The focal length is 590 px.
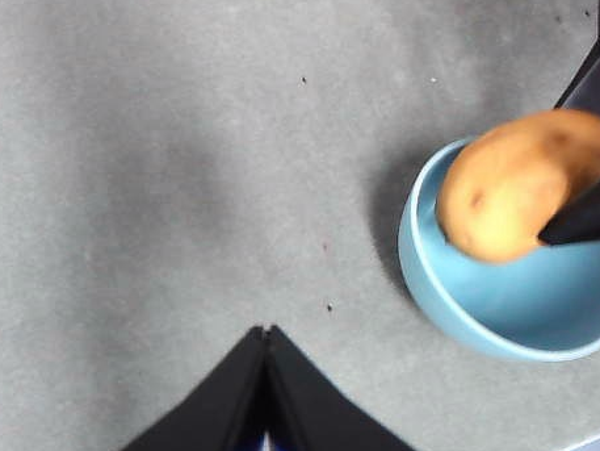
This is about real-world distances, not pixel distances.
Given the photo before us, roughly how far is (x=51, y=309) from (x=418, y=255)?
0.633 ft

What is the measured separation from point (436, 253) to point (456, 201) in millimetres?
82

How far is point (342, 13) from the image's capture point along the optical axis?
40.1 cm

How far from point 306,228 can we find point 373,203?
0.147 ft

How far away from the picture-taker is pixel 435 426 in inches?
12.99

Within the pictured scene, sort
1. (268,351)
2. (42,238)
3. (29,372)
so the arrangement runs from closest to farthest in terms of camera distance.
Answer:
1. (268,351)
2. (29,372)
3. (42,238)

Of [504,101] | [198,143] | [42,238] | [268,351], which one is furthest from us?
[504,101]

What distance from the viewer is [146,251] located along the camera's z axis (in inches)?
13.04

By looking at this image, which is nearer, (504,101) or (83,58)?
(83,58)

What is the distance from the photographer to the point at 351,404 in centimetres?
9.5

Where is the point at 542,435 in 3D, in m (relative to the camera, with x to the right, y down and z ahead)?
(0.133, 0.116, 0.339)

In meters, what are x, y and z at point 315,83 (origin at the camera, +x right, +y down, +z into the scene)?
(0.010, -0.091, 0.382)

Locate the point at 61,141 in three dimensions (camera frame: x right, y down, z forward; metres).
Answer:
(-0.140, -0.049, 0.342)

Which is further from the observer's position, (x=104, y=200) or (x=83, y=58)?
(x=83, y=58)

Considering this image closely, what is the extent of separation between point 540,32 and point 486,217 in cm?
22.4

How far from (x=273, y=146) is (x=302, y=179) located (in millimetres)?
27

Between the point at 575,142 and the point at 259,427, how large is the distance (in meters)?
0.194

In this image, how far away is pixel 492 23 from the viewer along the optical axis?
1.368ft

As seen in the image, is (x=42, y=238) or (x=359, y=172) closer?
(x=42, y=238)

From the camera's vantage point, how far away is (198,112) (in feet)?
1.189

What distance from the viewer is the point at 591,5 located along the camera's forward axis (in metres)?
0.436

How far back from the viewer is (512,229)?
0.846 feet

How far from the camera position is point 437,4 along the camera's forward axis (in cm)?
41.5
